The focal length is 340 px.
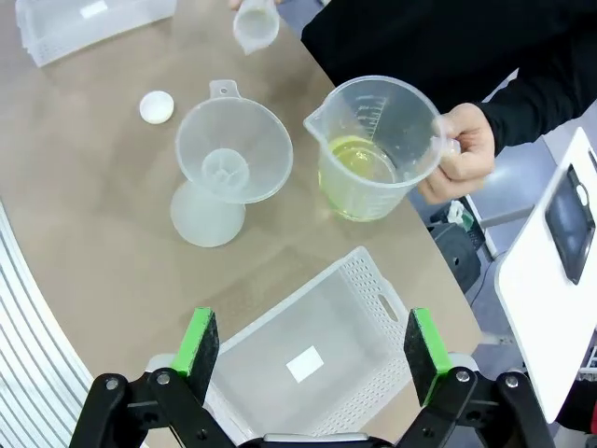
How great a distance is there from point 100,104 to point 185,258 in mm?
281

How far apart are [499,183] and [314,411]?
231.7cm

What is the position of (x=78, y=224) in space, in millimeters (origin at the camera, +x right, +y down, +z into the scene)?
(-306, -6, 395)

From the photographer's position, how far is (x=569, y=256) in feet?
2.714

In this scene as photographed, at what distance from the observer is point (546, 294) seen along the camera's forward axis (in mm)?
756

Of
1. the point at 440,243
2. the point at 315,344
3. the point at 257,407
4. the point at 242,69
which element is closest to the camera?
the point at 257,407

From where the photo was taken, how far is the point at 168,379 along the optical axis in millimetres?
88

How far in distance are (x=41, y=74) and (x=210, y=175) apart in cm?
41.7

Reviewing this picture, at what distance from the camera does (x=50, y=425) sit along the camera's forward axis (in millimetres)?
312

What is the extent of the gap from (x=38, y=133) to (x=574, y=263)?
1390 millimetres

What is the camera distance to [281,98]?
21.76 inches

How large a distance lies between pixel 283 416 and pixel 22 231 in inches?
18.25

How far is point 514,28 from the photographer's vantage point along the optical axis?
1.192ft

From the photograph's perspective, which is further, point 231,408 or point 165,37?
point 165,37

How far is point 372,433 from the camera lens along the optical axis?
0.487 m

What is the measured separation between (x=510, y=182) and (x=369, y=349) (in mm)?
2347

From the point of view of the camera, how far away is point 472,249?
1.291 meters

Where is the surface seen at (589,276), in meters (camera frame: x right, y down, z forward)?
(1.055, 0.175, 0.897)

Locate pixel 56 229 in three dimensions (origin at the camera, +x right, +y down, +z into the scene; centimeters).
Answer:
(-33.9, 0.0, 38.0)

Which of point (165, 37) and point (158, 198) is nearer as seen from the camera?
point (158, 198)

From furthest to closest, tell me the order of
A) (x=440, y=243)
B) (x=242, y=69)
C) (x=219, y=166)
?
(x=440, y=243) > (x=242, y=69) > (x=219, y=166)

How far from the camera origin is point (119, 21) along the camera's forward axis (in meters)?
0.435
